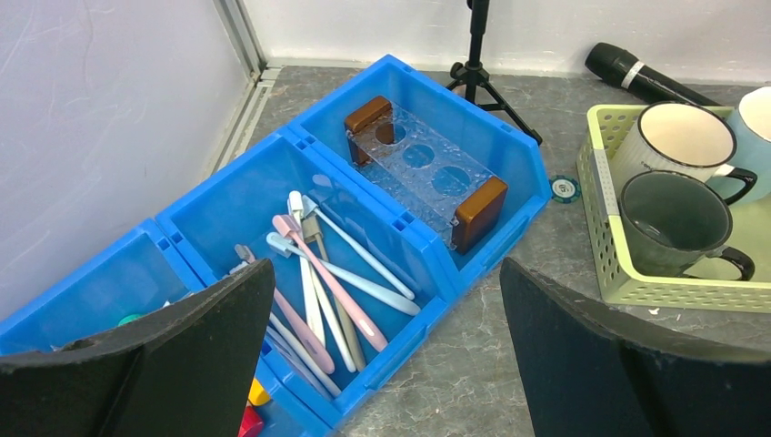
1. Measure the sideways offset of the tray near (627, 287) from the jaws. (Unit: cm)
right by 21.6
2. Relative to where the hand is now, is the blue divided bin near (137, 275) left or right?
left
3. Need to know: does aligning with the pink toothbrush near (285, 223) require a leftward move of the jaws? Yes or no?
Yes.
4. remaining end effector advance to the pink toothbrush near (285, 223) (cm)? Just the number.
17.9
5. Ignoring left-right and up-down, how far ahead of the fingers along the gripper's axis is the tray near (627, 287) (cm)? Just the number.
9.5
